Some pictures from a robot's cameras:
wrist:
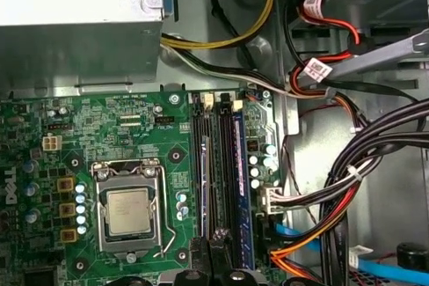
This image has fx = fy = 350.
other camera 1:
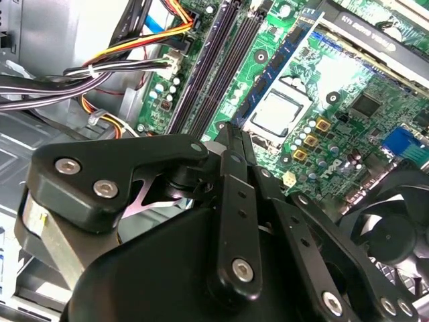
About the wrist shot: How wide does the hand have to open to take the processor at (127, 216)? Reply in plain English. A grasp on the processor at (127, 216) requires a jaw opening of about 1.2 inches.
